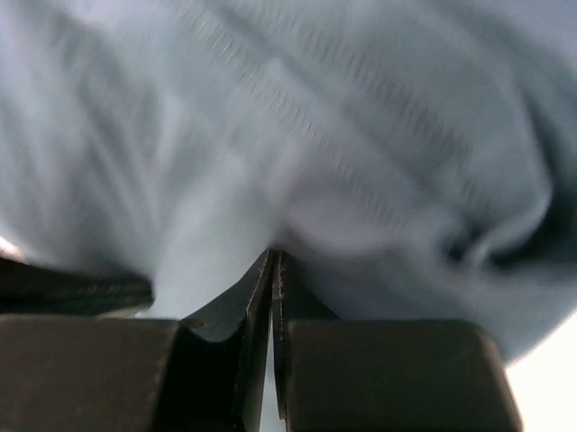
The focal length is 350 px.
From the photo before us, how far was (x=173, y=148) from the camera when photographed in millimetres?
146

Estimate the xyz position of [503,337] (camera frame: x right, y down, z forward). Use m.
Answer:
(0.074, 0.040, 0.121)

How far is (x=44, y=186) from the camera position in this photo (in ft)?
0.64

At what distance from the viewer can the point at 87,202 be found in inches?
7.36

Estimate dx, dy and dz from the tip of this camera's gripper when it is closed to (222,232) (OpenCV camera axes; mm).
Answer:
(-23, -12, 5)

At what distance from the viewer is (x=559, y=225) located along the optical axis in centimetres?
10.2

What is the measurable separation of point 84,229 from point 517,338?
0.21m

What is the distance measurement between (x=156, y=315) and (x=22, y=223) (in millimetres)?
101

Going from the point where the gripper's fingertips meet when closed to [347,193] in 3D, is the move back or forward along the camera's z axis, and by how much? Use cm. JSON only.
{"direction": "back", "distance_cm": 2.7}

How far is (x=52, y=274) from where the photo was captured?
0.14 m

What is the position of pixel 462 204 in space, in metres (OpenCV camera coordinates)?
(0.055, -0.005, 0.110)

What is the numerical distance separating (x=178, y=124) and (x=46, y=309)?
87mm

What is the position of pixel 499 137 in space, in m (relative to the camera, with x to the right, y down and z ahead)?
(0.060, -0.024, 0.099)

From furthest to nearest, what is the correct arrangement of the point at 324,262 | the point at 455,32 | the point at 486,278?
the point at 324,262
the point at 486,278
the point at 455,32

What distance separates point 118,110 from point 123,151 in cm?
1.9

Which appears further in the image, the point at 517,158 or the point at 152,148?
the point at 152,148

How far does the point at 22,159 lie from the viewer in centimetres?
19.2

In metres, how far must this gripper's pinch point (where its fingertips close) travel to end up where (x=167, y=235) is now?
0.06

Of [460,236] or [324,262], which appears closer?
[460,236]

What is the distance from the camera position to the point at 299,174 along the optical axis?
0.415 ft

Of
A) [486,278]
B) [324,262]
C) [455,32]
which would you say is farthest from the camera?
[324,262]

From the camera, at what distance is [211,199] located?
150 millimetres

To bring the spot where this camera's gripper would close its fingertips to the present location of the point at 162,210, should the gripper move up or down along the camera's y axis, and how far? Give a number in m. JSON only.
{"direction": "up", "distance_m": 0.022}

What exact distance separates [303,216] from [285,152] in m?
0.03

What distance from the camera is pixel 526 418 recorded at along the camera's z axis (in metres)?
0.13

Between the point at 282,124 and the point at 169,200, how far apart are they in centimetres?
7.1

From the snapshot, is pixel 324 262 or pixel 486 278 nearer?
pixel 486 278
